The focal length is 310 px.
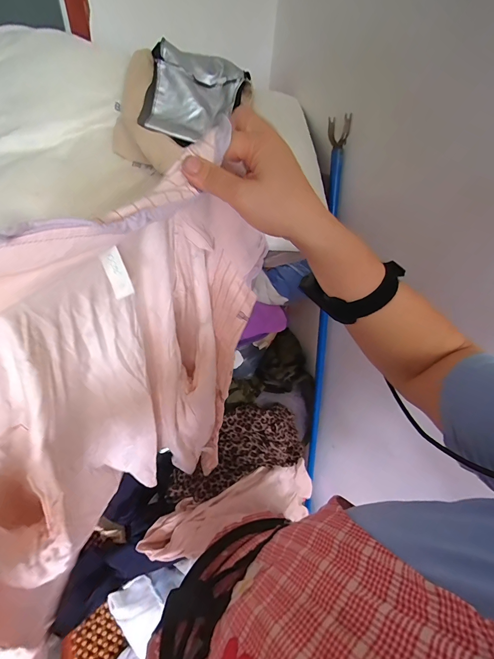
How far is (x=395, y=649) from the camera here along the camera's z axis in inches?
6.36

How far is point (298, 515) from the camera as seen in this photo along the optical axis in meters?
0.808

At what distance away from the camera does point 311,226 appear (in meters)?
0.262

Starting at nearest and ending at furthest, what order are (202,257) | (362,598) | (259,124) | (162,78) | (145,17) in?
(362,598) < (259,124) < (202,257) < (162,78) < (145,17)

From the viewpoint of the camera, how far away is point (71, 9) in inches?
23.06

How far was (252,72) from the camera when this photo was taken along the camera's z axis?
2.349 ft

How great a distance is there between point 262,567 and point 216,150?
365 mm

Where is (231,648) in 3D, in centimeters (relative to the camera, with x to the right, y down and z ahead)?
(-1.0, 22.0, 21.3)

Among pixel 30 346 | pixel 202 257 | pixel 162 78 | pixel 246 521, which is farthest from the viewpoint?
pixel 162 78

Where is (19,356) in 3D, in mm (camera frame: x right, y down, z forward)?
(-157, 18, 212)

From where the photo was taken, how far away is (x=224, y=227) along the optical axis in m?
0.359

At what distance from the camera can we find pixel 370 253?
29.4 centimetres

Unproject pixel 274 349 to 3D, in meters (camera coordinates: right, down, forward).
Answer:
(0.081, 0.059, 0.908)

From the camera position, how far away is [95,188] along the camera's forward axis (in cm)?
56.2

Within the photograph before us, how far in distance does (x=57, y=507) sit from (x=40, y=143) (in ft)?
1.816

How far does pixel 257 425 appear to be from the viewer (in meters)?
0.798

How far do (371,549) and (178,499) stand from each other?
25.10 inches

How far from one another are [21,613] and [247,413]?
533 mm

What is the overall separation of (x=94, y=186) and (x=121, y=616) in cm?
91.0

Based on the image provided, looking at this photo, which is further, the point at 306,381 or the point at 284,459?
the point at 306,381

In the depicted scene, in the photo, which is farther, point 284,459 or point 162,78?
point 284,459

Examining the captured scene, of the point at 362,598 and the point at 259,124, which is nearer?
the point at 362,598

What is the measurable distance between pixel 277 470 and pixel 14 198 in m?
0.786
